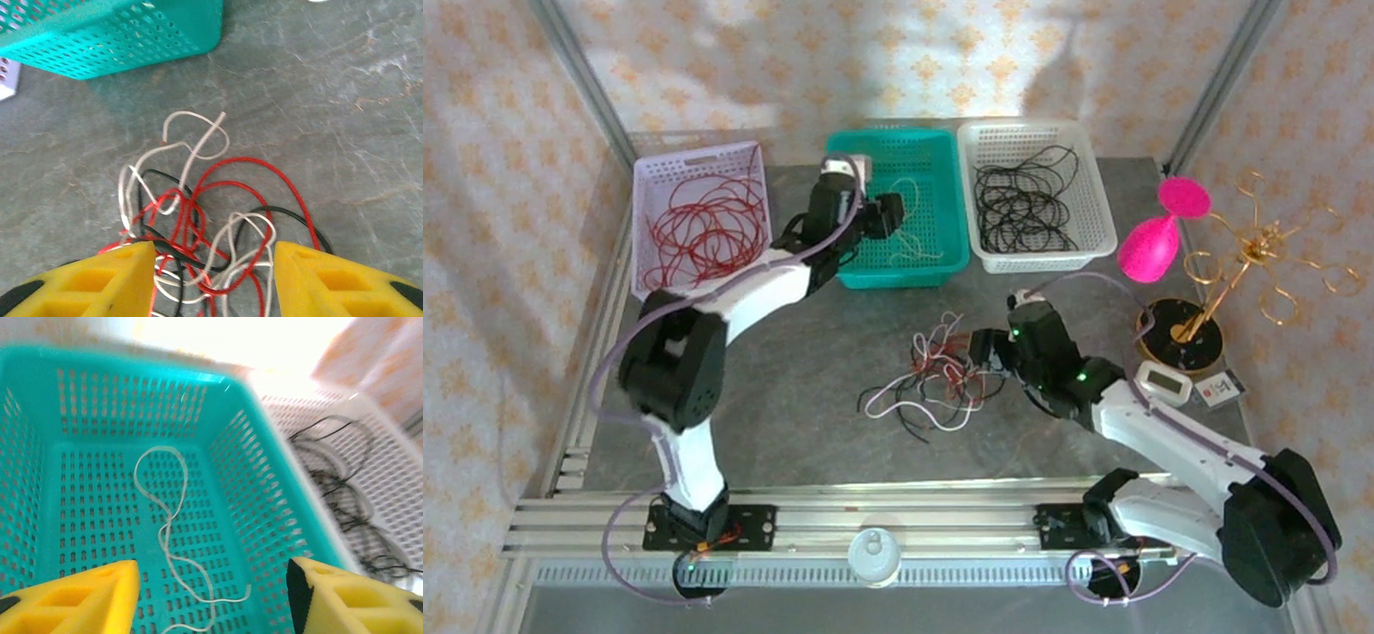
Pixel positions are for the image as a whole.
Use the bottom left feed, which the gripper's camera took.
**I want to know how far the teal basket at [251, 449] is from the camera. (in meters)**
Maybe 0.298 m.

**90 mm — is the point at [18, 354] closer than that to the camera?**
nope

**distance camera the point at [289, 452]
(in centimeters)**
The point at [289, 452] sits about 27.9 cm away.

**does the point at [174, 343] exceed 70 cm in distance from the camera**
nope

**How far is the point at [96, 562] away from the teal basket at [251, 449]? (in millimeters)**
Around 199 mm.

